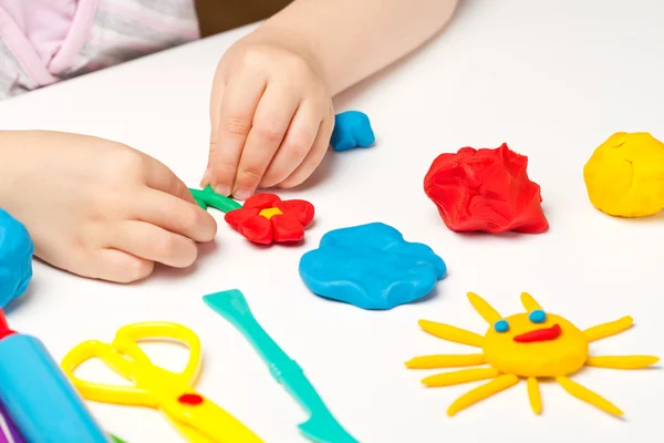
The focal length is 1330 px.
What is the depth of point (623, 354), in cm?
57.4
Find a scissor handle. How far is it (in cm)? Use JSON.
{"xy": [132, 364], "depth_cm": 57.8}
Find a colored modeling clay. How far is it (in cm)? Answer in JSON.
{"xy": [524, 354], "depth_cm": 56.3}
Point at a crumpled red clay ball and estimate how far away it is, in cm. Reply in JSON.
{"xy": [486, 192], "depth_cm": 65.3}
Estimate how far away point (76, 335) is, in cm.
61.0
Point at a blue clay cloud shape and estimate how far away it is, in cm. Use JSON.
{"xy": [371, 267], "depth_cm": 62.9}
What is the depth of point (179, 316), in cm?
61.9
